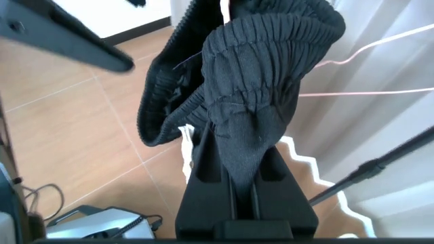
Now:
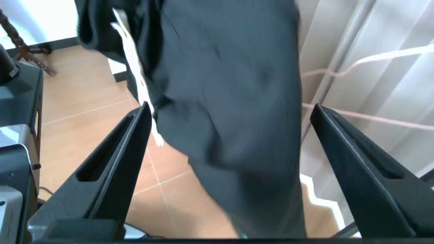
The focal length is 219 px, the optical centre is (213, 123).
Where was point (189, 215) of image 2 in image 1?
[178, 189]
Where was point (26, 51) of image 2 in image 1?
out of view
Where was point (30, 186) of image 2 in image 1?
[17, 205]
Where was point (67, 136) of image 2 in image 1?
[30, 125]
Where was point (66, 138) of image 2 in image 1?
[30, 127]
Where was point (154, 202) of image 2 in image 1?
[141, 182]
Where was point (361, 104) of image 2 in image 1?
[337, 67]
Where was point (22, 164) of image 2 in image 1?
[0, 182]
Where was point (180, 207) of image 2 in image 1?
[167, 182]
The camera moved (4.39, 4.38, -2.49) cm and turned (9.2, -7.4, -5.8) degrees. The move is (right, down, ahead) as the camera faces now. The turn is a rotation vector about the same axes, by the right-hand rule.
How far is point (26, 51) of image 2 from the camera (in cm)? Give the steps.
Same point in image 1: out of view, so can't triangulate
Estimated depth: about 203.9 cm
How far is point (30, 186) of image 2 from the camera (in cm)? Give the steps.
Same point in image 1: (17, 205)
Lens distortion: small
With the camera's turn undone = (17, 205) rotated by (-9.2, 7.4, 5.8) degrees = (44, 218)
Shift in y = 218 - 186 = 32 px
Pixels from centre = 218 - 123 = 95 px
Depth = (focal length * move down - pixels from centre * move ahead) / shift = (219 * 4.38 - 95 * (-2.49)) / 32 = (959.22 - (-236.55)) / 32 = 1195.77 / 32 = 37.4 cm
